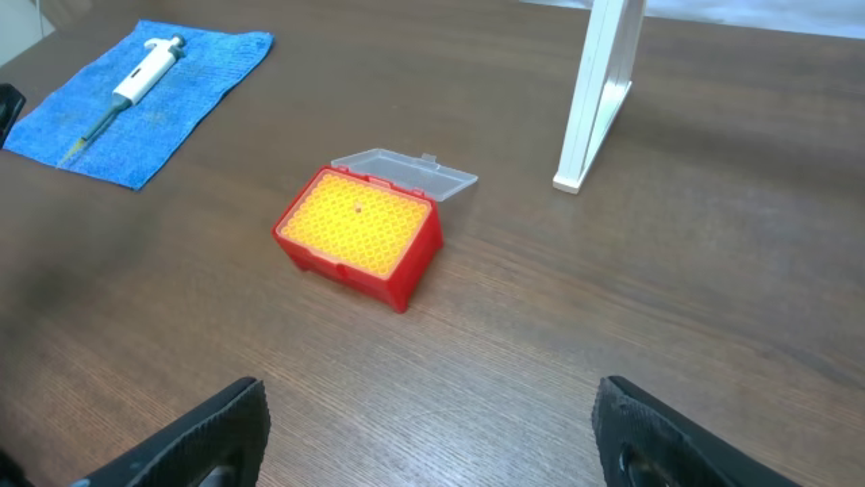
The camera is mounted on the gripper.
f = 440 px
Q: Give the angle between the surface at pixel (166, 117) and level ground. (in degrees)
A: 0 deg
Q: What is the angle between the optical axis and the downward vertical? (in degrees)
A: 35 deg
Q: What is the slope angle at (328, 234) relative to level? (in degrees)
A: 3 deg
